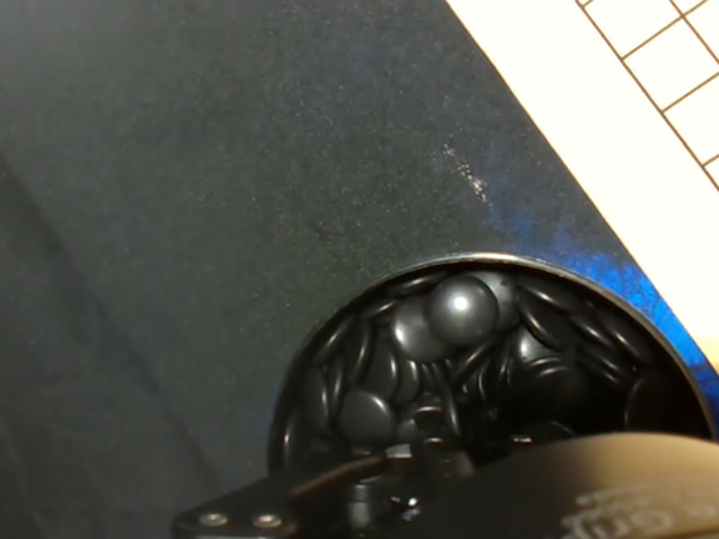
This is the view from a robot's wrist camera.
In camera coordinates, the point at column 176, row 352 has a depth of 0.269 m.
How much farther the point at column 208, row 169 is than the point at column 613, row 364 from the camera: 0.072 m.
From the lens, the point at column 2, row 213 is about 0.283 m away.
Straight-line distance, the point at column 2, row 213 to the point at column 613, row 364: 0.245 m.
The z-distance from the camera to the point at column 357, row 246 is 0.256 m.
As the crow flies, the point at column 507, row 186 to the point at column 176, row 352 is 0.143 m.
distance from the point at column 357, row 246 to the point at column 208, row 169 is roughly 0.067 m
